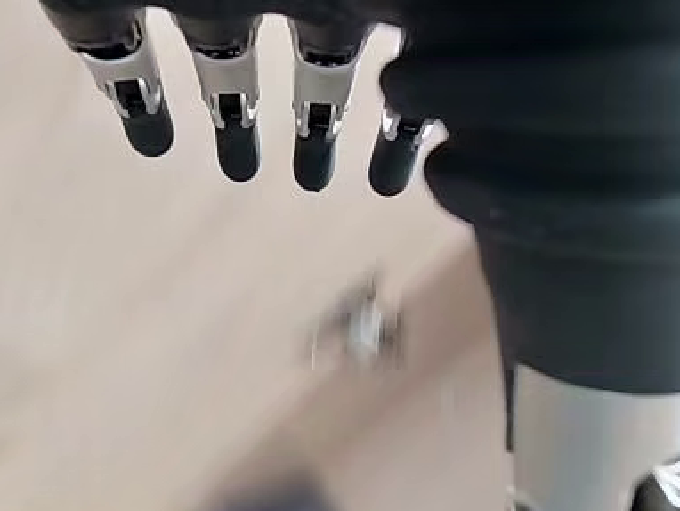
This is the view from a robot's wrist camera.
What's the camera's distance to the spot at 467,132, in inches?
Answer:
around 2.6 in
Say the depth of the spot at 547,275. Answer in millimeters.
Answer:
around 67 mm
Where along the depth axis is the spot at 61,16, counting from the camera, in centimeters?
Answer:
around 8.8 cm
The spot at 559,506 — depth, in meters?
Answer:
around 0.083 m
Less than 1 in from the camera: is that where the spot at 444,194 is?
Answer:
no
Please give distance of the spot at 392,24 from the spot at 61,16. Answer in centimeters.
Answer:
around 5.5 cm
